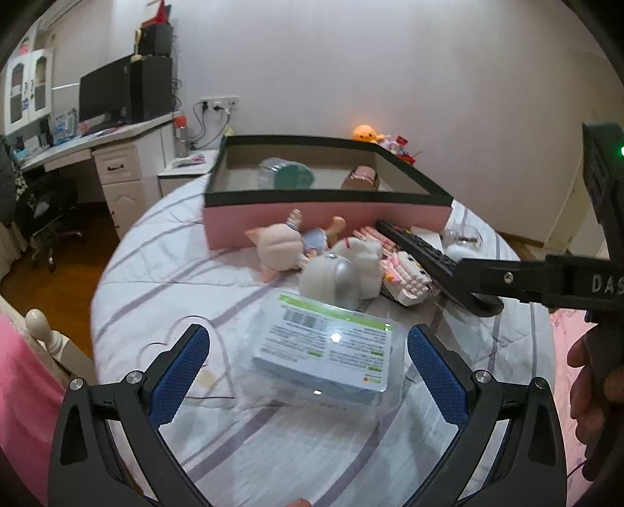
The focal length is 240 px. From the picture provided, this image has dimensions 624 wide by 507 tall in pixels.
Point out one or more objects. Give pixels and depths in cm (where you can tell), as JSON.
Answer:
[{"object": "pink block toy", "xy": [406, 277], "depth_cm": 16.3}, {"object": "desk", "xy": [98, 144]}, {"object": "clear-wrapped blue-and-green packet", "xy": [332, 351]}, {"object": "pink doll", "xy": [289, 246], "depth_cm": 19.2}, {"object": "silver-and-white toy", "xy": [339, 277], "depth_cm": 15.1}]

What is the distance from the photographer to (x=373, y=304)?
18.5 centimetres

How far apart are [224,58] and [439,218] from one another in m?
1.45

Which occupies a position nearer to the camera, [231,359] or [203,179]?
[231,359]

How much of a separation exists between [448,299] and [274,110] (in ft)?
4.58

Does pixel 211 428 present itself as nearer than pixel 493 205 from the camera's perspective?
Yes

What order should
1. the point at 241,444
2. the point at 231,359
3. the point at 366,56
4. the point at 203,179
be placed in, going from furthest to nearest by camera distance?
1. the point at 366,56
2. the point at 203,179
3. the point at 231,359
4. the point at 241,444

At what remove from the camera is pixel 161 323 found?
146 mm

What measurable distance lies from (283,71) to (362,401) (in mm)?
1486

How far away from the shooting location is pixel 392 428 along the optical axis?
0.356ft

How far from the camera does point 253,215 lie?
20.7 centimetres

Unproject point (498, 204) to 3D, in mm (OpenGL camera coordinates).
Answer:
(1720, 466, -1605)

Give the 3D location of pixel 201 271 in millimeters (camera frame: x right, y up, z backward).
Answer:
(-89, -12, -192)

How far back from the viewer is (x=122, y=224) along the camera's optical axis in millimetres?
1041

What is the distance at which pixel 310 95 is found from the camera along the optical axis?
3.827 feet

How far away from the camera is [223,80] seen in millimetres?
1067

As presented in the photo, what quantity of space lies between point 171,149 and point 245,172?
3.726 ft

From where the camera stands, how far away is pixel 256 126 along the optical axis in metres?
1.27
